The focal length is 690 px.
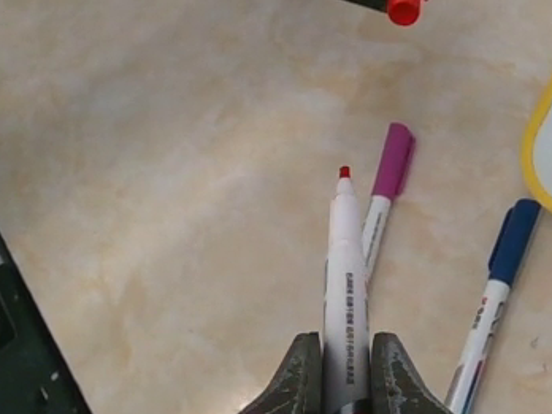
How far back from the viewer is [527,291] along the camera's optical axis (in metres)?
0.287

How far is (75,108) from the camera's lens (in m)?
0.443

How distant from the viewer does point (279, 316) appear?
324 millimetres

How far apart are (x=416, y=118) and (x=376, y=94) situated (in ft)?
0.093

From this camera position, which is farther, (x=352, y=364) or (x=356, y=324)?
(x=356, y=324)

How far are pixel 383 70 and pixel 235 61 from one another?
9.2 centimetres

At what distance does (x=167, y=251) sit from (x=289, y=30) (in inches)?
5.89

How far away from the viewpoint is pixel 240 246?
351 mm

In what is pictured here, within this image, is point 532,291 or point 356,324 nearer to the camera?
point 356,324

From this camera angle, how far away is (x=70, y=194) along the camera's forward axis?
0.410 metres

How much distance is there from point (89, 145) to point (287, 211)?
5.52 inches

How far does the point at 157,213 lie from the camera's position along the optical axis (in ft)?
1.248

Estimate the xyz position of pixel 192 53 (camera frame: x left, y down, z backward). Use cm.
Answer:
(4.8, -9.2, -43.2)

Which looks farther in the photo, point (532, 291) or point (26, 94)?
point (26, 94)

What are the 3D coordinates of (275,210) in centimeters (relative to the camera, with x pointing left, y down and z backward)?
(-0.1, 0.2, -35.5)

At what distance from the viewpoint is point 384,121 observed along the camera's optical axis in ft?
1.175

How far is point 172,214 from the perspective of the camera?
376 millimetres

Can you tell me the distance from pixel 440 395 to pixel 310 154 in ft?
0.479

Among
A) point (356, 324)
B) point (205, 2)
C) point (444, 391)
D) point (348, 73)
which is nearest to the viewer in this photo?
point (356, 324)

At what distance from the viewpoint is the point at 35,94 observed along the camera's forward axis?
462 mm

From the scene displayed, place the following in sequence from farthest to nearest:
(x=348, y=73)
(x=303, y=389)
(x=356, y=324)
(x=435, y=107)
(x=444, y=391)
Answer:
(x=348, y=73), (x=435, y=107), (x=444, y=391), (x=356, y=324), (x=303, y=389)

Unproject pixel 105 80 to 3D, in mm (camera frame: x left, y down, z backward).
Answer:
(102, -77, -446)

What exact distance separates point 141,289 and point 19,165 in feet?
0.428
